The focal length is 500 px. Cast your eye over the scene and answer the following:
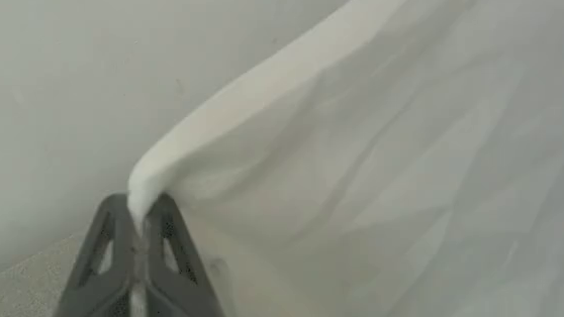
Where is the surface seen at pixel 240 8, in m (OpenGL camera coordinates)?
(-0.036, 0.129, -0.431)

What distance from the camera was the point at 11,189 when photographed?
417 mm

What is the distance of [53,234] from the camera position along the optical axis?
0.47 m

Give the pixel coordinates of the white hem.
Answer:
(158, 184)

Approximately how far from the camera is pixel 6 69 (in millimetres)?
346

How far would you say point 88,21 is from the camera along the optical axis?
0.36 m

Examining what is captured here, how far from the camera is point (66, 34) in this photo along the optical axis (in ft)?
1.17

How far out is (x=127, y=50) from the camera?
39.7 centimetres

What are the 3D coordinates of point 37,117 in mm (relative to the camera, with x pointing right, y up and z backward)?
(-203, 33, -387)

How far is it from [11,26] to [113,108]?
0.389 ft

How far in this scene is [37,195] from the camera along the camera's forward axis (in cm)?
43.6

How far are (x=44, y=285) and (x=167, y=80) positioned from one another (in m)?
0.20

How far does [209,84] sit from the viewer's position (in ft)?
1.52
